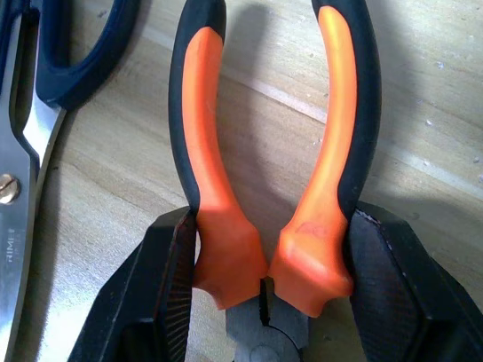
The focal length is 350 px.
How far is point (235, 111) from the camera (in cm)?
11.9
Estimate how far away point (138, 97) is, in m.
0.13
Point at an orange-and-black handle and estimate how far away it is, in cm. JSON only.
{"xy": [231, 269], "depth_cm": 8.8}
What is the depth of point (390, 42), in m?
0.11
